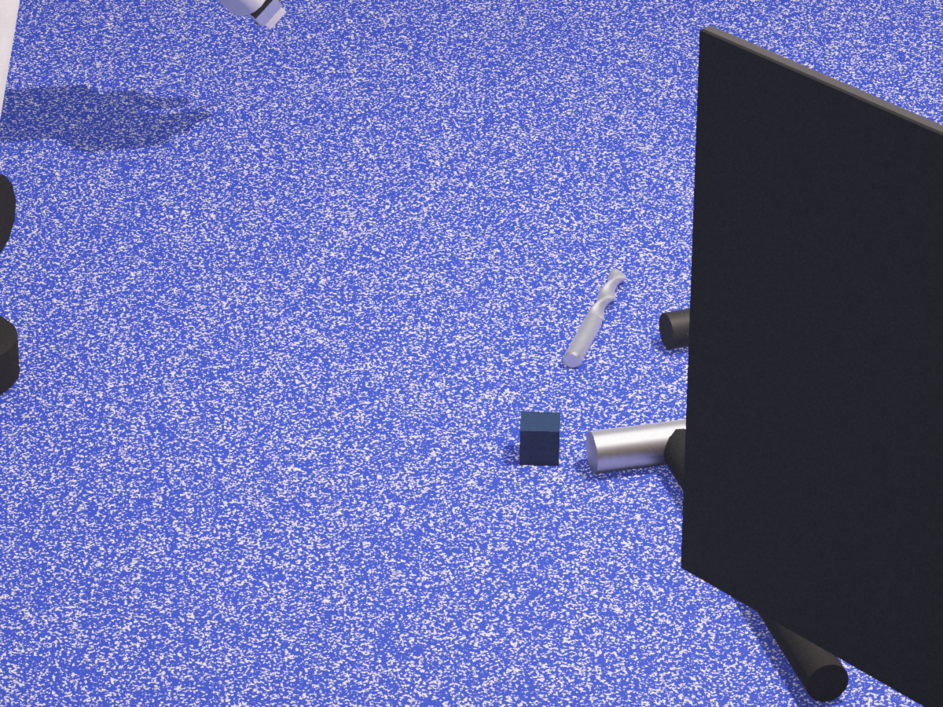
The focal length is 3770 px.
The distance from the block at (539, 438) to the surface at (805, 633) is thirty-seven centimetres.
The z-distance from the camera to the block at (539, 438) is two hundred thirty-four centimetres.
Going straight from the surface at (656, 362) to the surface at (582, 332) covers five centimetres.
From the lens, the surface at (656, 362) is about two hundred forty-seven centimetres away.
